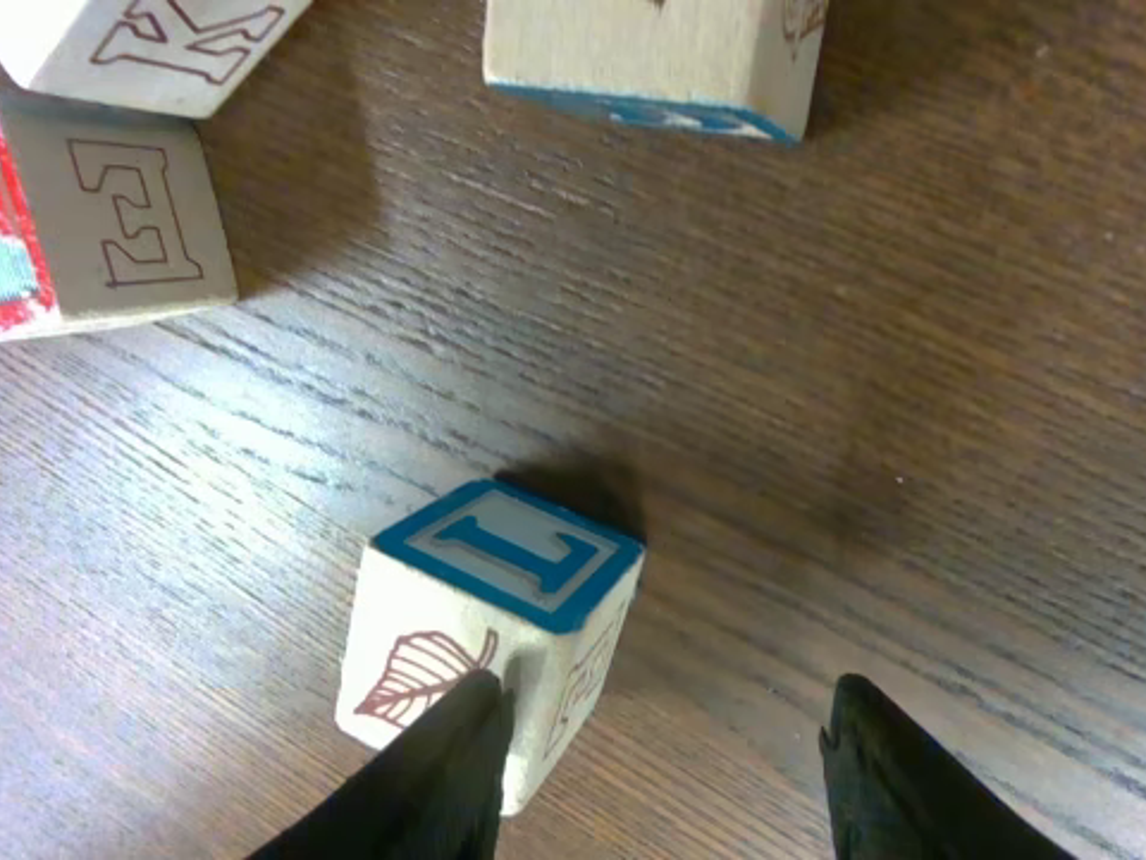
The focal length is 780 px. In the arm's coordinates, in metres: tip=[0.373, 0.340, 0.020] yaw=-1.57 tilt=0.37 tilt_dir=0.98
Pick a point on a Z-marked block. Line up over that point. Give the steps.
Z-marked block: at (497, 581)
Where the gripper would land: (715, 620)
Error right in the picture ≈ -0.022 m
Error up in the picture ≈ 0.014 m
Picture right, in the arm's axes = (cos(yaw), sin(yaw)) = (cos(-1.57), sin(-1.57)) = (0.001, -1.000)
Picture up, in the arm's axes = (-sin(yaw), cos(yaw)) = (1.000, 0.001)
Move = error right * picture right + error up * picture up = -0.022 * (0.001, -1.000) + 0.014 * (1.000, 0.001) = (0.014, 0.022) m
Goal = tip + move = (0.373, 0.340) + (0.014, 0.022) = (0.387, 0.362) m
Distance to move = sqrt(0.014^2 + 0.022^2) = 0.026 m
Lined up before the move (within 0.02 m)? 0.026 >= 0.02, so no
